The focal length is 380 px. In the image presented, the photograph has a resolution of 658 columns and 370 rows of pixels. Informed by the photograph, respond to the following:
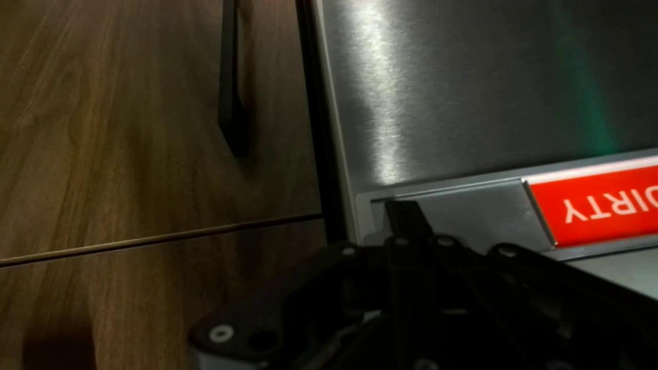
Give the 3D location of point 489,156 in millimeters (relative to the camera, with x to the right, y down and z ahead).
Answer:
(89, -17, 214)

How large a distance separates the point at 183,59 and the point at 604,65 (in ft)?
1.016

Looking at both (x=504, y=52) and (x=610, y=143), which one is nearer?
(x=610, y=143)

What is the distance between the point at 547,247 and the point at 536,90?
11.0 cm

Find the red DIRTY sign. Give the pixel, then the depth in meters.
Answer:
(602, 208), 0.188 meters

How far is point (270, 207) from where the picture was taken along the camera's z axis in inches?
9.17

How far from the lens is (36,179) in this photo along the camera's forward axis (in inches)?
10.16

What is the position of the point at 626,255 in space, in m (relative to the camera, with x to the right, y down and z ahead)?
(0.133, 0.031, 0.170)

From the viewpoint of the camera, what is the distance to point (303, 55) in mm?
307

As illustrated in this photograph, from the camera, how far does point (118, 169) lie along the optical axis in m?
0.257

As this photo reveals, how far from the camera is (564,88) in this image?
0.236m

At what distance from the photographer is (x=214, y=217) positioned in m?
0.232

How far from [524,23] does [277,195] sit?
21.6cm

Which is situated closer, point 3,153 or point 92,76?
point 3,153

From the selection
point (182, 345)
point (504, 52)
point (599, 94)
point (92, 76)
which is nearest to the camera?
point (182, 345)

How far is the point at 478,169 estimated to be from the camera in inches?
8.25

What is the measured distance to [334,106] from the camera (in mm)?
242

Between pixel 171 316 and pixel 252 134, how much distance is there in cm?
12.8
